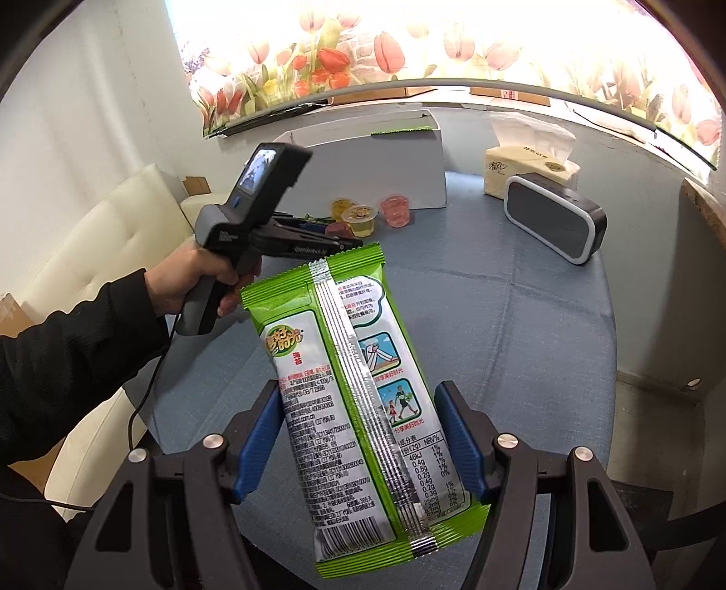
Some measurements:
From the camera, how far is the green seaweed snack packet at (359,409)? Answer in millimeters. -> 106 mm
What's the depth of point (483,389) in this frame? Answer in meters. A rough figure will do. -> 0.19 m
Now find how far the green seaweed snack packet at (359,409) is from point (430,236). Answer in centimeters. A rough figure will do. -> 28 cm
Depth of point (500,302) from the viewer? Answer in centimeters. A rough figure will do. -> 24 cm
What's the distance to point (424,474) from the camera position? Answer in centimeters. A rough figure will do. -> 9 cm
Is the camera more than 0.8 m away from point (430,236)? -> No
